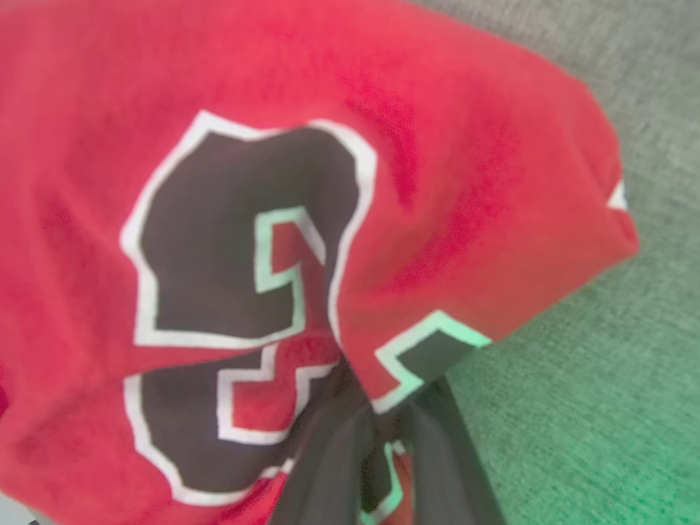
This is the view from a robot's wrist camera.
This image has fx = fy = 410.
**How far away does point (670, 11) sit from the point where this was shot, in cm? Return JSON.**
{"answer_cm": 6.7}

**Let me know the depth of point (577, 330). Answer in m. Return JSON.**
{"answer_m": 0.076}

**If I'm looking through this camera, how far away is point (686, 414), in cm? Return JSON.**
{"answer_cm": 7.0}

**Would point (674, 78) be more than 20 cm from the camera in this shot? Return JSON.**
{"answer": false}

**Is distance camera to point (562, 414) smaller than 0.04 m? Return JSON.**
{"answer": false}

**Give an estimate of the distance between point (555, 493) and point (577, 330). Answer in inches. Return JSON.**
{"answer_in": 1.4}

